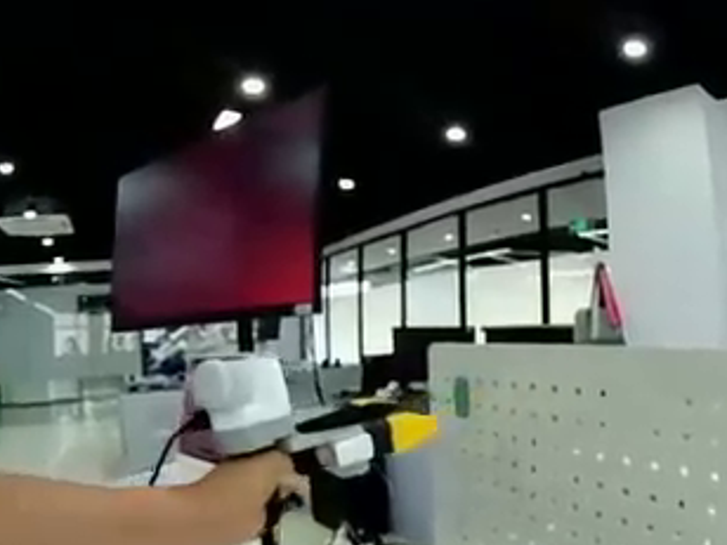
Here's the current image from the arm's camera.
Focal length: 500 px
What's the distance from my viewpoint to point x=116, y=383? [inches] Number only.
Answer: 223.7
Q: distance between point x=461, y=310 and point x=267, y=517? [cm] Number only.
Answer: 463.2
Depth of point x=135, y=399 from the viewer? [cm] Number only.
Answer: 371.4
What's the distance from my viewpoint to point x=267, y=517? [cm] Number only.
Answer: 37.6
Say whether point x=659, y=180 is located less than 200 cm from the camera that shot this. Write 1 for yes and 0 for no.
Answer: 0
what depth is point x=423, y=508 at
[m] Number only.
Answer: 2.362
